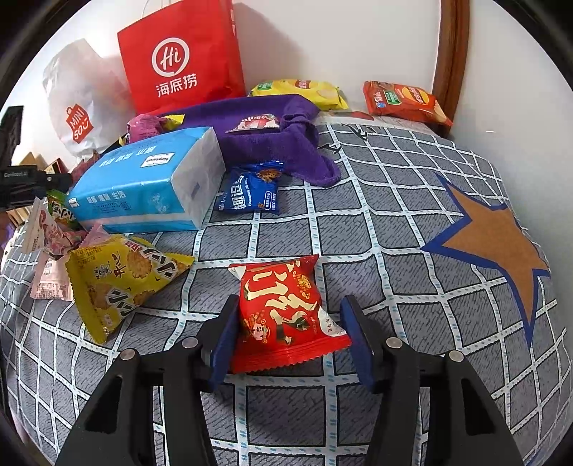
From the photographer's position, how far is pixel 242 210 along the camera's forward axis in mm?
168

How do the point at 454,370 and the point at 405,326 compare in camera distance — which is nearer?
the point at 454,370

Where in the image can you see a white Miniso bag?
[78, 108]

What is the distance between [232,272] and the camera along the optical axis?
131mm

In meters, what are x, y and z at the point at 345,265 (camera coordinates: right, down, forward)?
(0.034, 0.014, 0.133)

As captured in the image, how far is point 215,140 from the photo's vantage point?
0.180 metres

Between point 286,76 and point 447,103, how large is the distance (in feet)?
1.285

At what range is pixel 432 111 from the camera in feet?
1.077

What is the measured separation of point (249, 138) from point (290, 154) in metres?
0.042

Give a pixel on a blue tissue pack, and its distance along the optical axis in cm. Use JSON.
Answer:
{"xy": [143, 183], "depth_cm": 12.1}

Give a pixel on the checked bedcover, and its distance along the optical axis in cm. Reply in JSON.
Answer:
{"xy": [394, 222], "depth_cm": 15.5}

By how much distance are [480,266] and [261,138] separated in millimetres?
215

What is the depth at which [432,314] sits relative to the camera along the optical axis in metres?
0.104

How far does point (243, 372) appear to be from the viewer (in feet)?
0.304

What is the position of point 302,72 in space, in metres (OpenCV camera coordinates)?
(0.025, -0.375, 0.377)

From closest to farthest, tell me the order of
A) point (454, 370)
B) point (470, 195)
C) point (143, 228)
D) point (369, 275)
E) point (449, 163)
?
1. point (454, 370)
2. point (369, 275)
3. point (143, 228)
4. point (470, 195)
5. point (449, 163)

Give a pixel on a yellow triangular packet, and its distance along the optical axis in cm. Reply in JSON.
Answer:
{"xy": [118, 283], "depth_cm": 9.3}

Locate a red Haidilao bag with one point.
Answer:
(182, 54)

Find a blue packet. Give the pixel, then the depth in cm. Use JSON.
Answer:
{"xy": [250, 194], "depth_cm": 16.7}

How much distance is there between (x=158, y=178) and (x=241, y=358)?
0.388 feet

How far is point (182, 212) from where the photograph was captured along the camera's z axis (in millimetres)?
141

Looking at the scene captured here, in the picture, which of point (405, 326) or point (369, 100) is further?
point (369, 100)

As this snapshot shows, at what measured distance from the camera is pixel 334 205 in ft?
0.559
